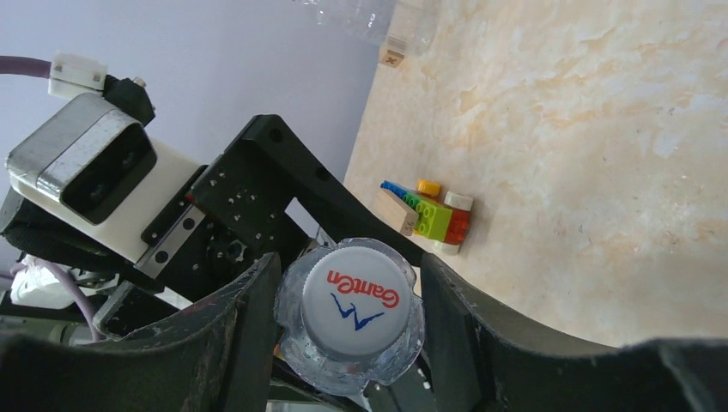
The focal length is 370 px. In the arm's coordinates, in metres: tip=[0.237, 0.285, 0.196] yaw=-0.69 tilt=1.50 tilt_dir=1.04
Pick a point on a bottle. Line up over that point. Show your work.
Bottle: pixel (349, 315)
Spot straight below the gripper: (638, 310)
Error right in the picture ≈ 0.028 m (as if seen from straight overhead; perspective puts the point's pixel left of the landing spot)
Error up in the picture ≈ -0.030 m
Picture right, in the arm's axes = (cos(yaw), sin(yaw)) = (cos(-0.69), sin(-0.69)) = (0.771, -0.637)
Picture up, in the arm's axes = (-sin(yaw), cos(yaw)) = (0.637, 0.771)
Move = error right · picture right + error up · picture up = 0.028 · (0.771, -0.637) + (-0.030) · (0.637, 0.771) = (0.002, -0.041) m
New position = tip + move = (0.237, 0.285) + (0.002, -0.041) = (0.239, 0.244) m
Distance to move = √(0.002² + (-0.041)²) = 0.041 m
Lined up already (within 0.02 m)? 0.041 ≥ 0.02, so no
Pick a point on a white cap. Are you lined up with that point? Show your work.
White cap: pixel (357, 291)
Spot straight below the gripper: (638, 310)
Error right in the picture ≈ 0.030 m (as if seen from straight overhead; perspective puts the point's pixel left of the landing spot)
Error up in the picture ≈ -0.023 m (as if seen from straight overhead; perspective puts the point's pixel above the landing spot)
Picture right, in the arm's axes = (cos(yaw), sin(yaw)) = (cos(-0.69), sin(-0.69)) = (0.771, -0.637)
Picture up, in the arm's axes = (-sin(yaw), cos(yaw)) = (0.637, 0.771)
Move = error right · picture right + error up · picture up = 0.030 · (0.771, -0.637) + (-0.023) · (0.637, 0.771) = (0.008, -0.037) m
New position = tip + move = (0.237, 0.285) + (0.008, -0.037) = (0.245, 0.248) m
Distance to move = √(0.008² + (-0.037)²) = 0.038 m
Lined up (within 0.02 m)? 0.038 ≥ 0.02, so no
